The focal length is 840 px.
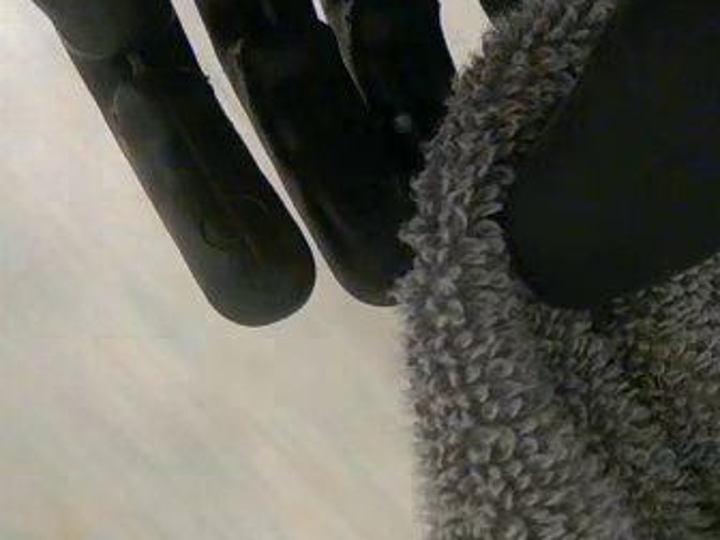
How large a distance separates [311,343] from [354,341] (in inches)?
1.08

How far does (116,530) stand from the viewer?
0.502 m

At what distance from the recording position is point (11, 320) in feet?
1.745

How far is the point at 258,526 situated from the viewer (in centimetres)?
51.1

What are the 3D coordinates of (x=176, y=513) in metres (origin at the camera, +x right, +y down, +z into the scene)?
(-0.106, 0.144, 0.508)

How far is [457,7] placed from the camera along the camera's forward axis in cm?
64.0

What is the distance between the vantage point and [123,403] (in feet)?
1.718

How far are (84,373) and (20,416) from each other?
4.2 centimetres

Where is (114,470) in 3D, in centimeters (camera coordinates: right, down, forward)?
(-14.2, 11.8, 51.2)

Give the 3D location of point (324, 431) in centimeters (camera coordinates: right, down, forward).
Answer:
(-2.1, 10.2, 53.2)

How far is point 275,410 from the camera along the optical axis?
532mm

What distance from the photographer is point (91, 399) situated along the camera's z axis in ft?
1.715

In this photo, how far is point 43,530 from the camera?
498 mm

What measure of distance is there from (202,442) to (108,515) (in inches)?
2.58

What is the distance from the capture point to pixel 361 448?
53.1 cm
